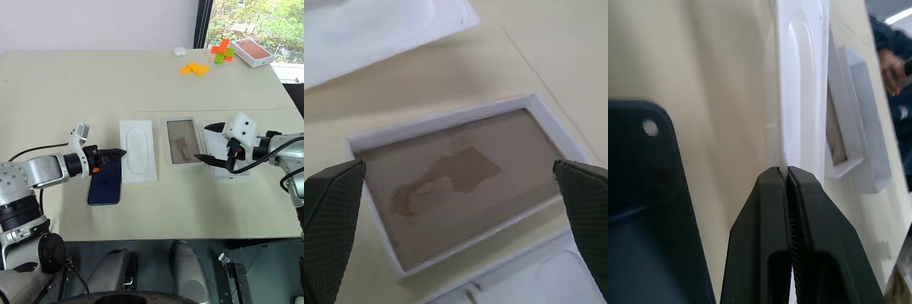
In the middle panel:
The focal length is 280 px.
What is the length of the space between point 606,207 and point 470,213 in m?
0.130

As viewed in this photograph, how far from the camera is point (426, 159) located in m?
0.210

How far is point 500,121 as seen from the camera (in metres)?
0.259

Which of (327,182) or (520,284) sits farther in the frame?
(520,284)

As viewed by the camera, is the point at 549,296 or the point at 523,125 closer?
the point at 549,296

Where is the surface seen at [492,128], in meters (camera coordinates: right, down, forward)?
(0.032, -0.021, 0.251)

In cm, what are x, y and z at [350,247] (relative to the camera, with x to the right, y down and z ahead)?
(-3.2, 2.9, 8.2)

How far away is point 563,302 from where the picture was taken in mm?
180

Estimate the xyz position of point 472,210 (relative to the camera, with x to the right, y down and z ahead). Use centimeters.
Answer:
(1.1, 4.2, 19.9)

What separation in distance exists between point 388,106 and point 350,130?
4.1 centimetres

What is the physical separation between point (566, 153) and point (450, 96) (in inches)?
4.69

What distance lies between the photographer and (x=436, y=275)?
0.542 ft

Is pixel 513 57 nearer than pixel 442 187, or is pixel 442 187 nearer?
pixel 442 187

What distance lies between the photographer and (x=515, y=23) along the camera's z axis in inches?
14.70

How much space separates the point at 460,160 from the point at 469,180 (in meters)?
0.018

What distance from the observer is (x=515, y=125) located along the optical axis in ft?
0.861

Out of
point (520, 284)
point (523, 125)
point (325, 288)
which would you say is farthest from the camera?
point (523, 125)

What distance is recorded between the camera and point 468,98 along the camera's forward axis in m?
0.265

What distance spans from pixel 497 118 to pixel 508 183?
0.067 m

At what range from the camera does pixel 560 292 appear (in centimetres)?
18.3

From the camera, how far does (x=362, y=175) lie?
9.8 centimetres

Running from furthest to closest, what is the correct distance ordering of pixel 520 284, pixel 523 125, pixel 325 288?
pixel 523 125 > pixel 520 284 > pixel 325 288

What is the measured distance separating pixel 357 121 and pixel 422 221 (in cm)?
9.2
